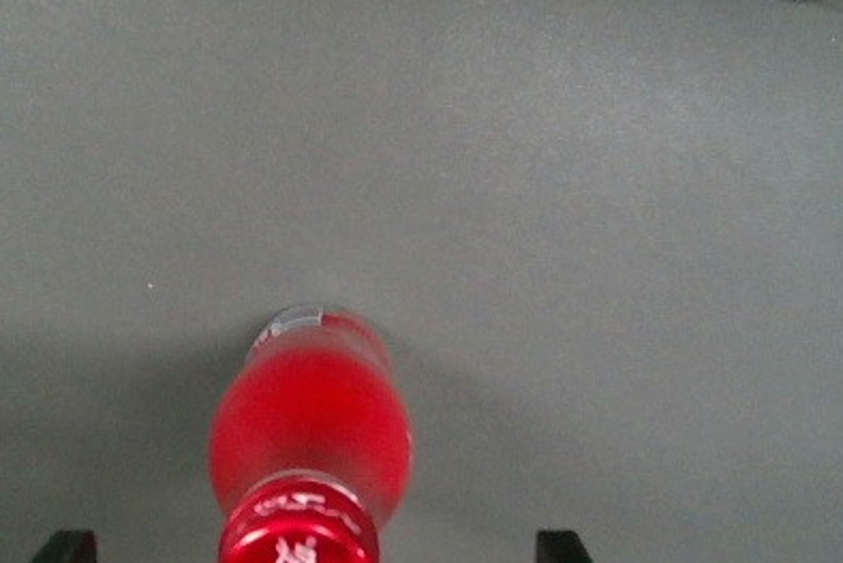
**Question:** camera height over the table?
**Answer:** 314 mm

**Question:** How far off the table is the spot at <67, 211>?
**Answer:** 0 mm

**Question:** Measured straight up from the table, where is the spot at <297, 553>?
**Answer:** 185 mm

